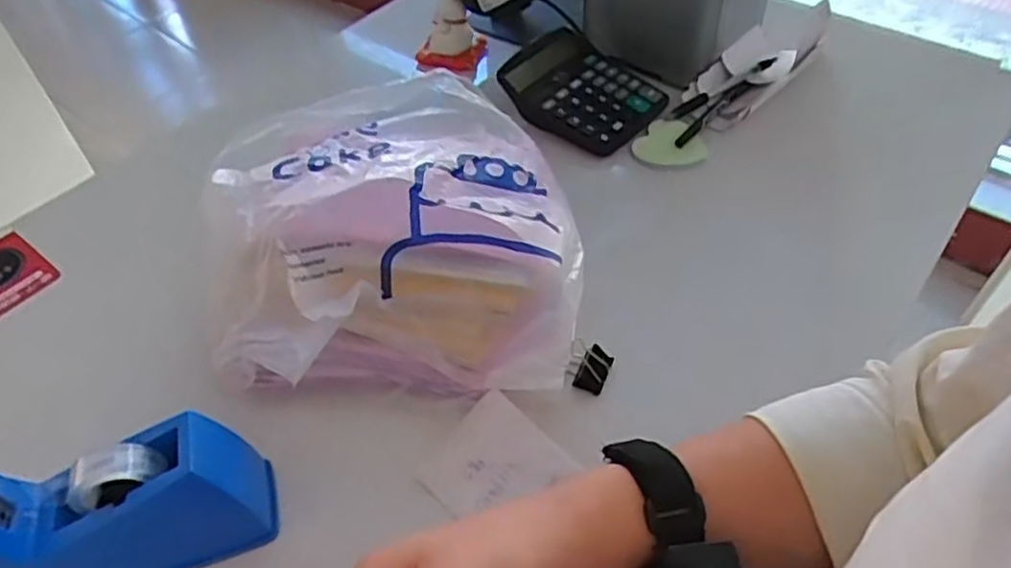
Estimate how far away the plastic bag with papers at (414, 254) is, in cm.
52.6
